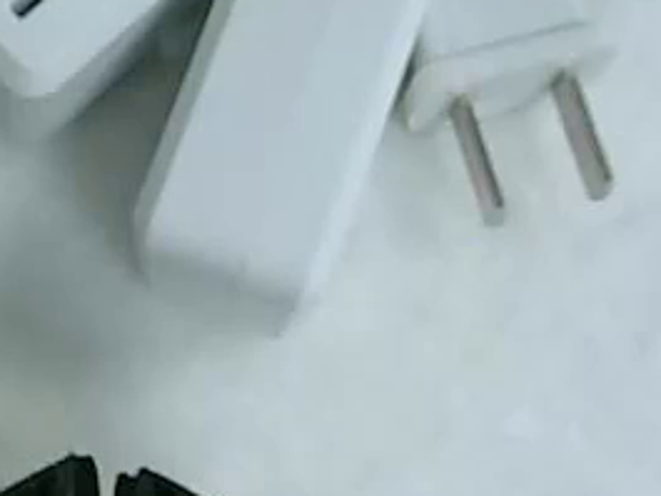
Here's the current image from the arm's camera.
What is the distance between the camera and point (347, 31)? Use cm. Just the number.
11.2

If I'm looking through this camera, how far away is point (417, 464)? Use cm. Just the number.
13.5

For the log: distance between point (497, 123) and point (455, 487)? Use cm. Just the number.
4.5

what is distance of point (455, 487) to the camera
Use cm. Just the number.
13.5

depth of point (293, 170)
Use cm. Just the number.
10.8

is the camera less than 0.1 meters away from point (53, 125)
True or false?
false

